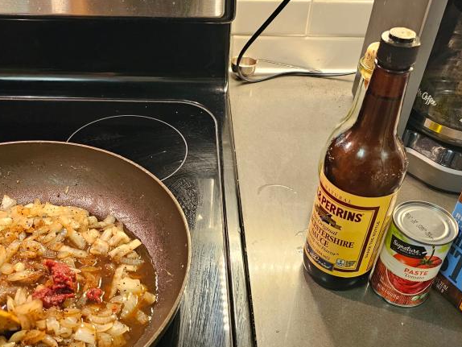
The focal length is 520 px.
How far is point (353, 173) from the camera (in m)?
0.59
